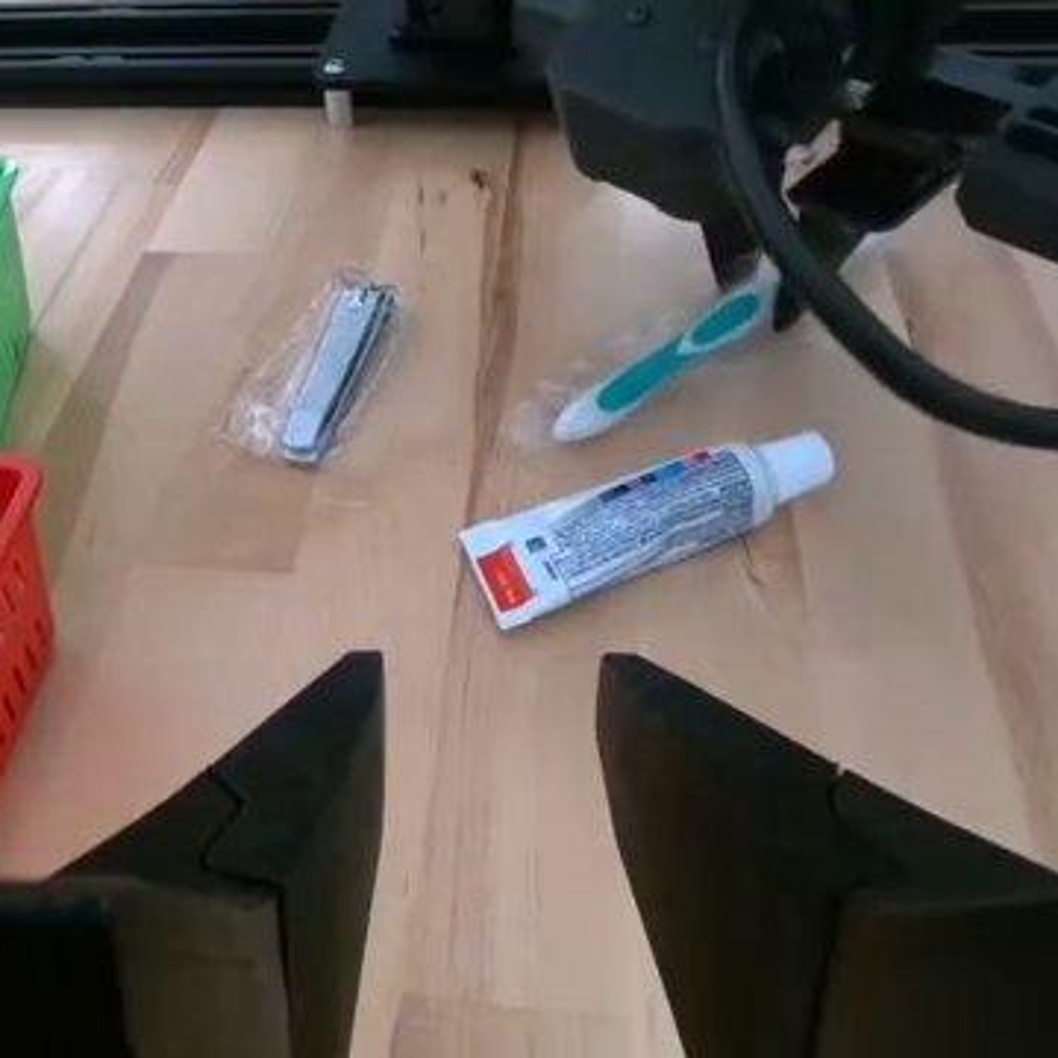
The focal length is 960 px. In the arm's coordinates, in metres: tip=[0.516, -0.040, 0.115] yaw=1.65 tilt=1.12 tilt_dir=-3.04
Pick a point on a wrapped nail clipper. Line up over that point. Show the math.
Wrapped nail clipper: pixel (324, 371)
Where the gripper would land: (488, 1024)
Gap right in the picture ≈ -0.042 m
Gap up in the picture ≈ 0.188 m
Picture right, in the arm's axes = (cos(yaw), sin(yaw)) = (cos(1.65), sin(1.65)) = (-0.079, 0.997)
Picture up, in the arm's axes = (-sin(yaw), cos(yaw)) = (-0.997, -0.079)
Move = gap right × picture right + gap up × picture up = -0.042 × (-0.079, 0.997) + 0.188 × (-0.997, -0.079) = (-0.184, -0.057) m
Goal = tip + move = (0.516, -0.040) + (-0.184, -0.057) = (0.332, -0.097) m
Distance to move = √((-0.184)² + (-0.057)²) = 0.193 m
Lined up before the move (within 0.02 m)? 0.193 ≥ 0.02, so no
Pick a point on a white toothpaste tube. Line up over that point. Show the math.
White toothpaste tube: pixel (642, 527)
Where the gripper would land: (488, 1024)
Gap right in the picture ≈ 0.048 m
Gap up in the picture ≈ 0.119 m
Picture right, in the arm's axes = (cos(yaw), sin(yaw)) = (cos(1.65), sin(1.65)) = (-0.079, 0.997)
Picture up, in the arm's axes = (-sin(yaw), cos(yaw)) = (-0.997, -0.079)
Move = gap right × picture right + gap up × picture up = 0.048 × (-0.079, 0.997) + 0.119 × (-0.997, -0.079) = (-0.122, 0.038) m
Goal = tip + move = (0.516, -0.040) + (-0.122, 0.038) = (0.394, -0.002) m
Distance to move = √((-0.122)² + 0.038²) = 0.128 m
Lined up before the move (within 0.02 m)? 0.128 ≥ 0.02, so no
